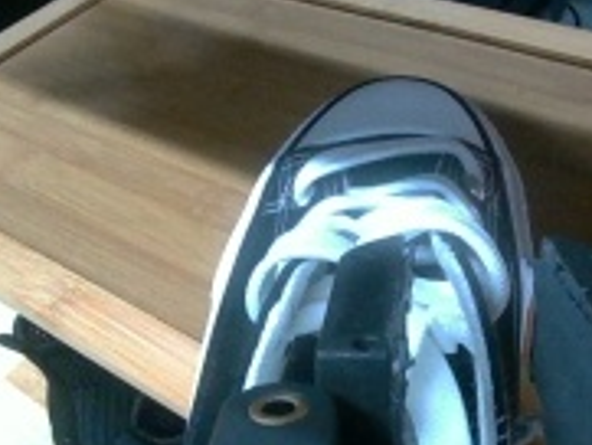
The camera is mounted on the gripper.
Say the depth of the point at (266,40). Measure in mm. No need to be exact. Tell me briefly.
Maybe 355 mm.
Say the depth of the point at (462,89). Measure in mm. No need to be exact. Tell me briefly.
Maybe 295 mm.
Say the depth of the point at (253,132). Measure in mm. No need to be exact. Tell me briefly.
Maybe 304 mm.
Say the depth of the point at (184,57). Measure in mm. No need to be exact. Tell me briefly.
Maybe 358 mm.
Say the depth of the point at (188,145). Measure in mm. No need to be exact. Tell me briefly.
Maybe 306 mm.
Say the depth of the point at (47,158). Measure in mm. No need to be exact. Tell me briefly.
Maybe 319 mm.
The point at (31,289) is less than 100 mm from camera, true? True or false?
false
